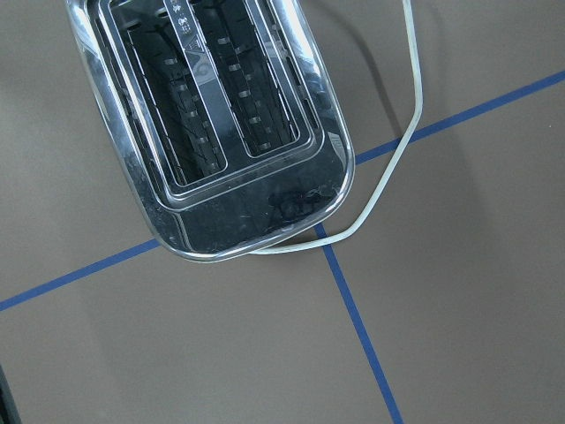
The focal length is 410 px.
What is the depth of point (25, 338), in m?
0.473
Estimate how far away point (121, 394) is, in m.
0.463
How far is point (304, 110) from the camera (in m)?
0.273
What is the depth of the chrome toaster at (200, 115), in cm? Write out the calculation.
Physical size ≈ 15.4 cm
Opposite edges: (113, 145), (326, 72)
Apparent size = √((326 - 113)² + (145 - 72)²) = 225 px
Depth = focal length · physical size / apparent size = 410 · 15.4 / 225 = 28.1 cm
